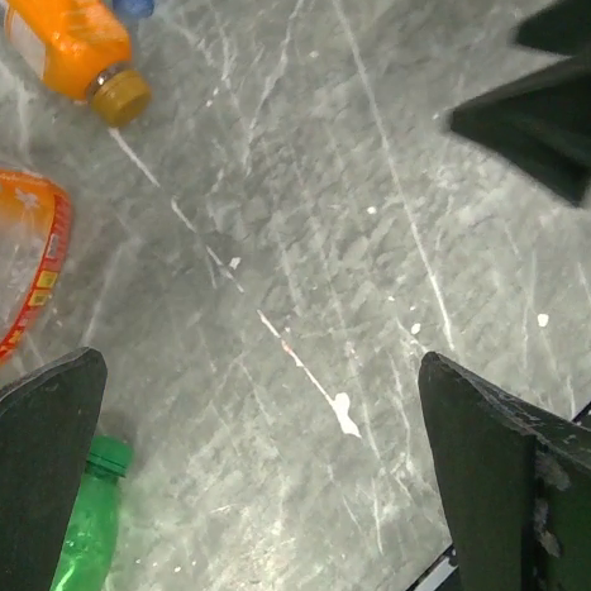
**Question:** Which edge of the cap at (120,98), right or left as the camera sees it, should a person grab to hold it at the end farthest from the gripper?
1) right
2) left
**Answer:** 2

**Question:** Would you disagree or agree that, from the camera's view, the green bottle at (87,549) is not on the gripper's right?
1) agree
2) disagree
**Answer:** 1

**Question:** When a scanner sweeps this picture from top to bottom, does it reach the green bottle at (87,549) later than the cap at (120,98)?
1) no
2) yes
**Answer:** 2

